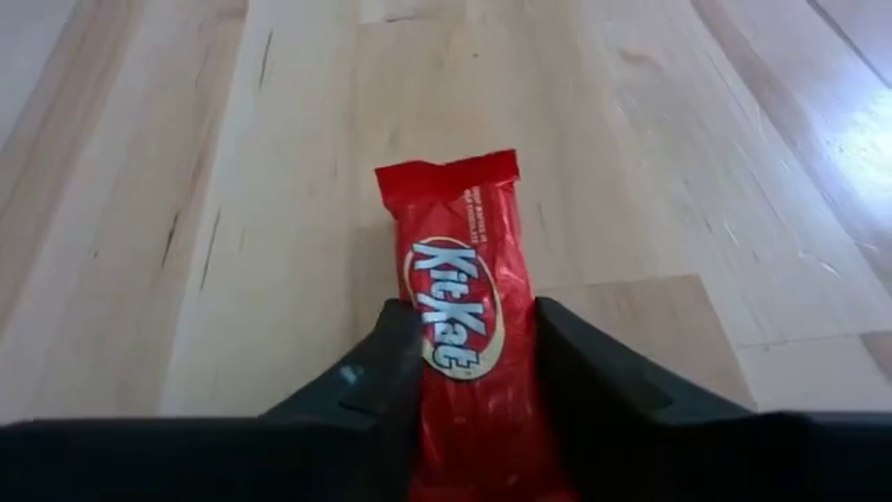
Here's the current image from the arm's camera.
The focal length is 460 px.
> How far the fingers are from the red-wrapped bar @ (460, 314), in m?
0.028 meters
